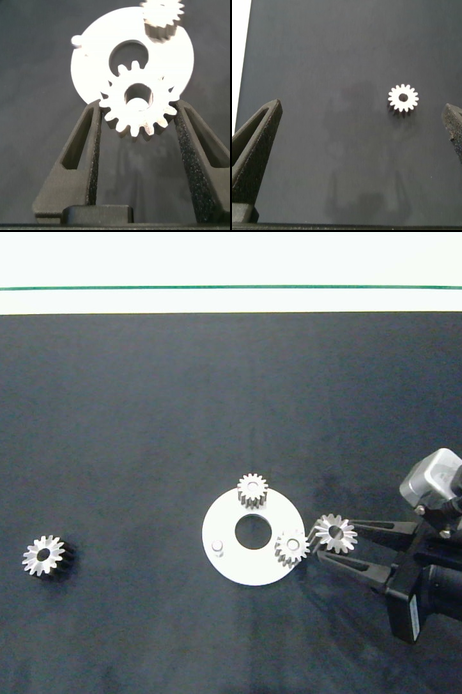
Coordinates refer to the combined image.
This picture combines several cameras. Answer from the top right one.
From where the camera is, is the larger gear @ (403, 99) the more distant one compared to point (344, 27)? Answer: nope
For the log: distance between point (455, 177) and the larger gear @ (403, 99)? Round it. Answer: Point (455, 177) and the larger gear @ (403, 99) are 0.15 metres apart.
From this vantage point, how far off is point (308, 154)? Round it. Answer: The camera is separated from point (308, 154) by 0.37 metres.
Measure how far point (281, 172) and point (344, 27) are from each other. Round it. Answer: A straight line from point (281, 172) to point (344, 27) would be 0.33 metres long.
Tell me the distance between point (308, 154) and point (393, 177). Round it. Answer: From point (308, 154) to point (393, 177) it is 0.15 metres.
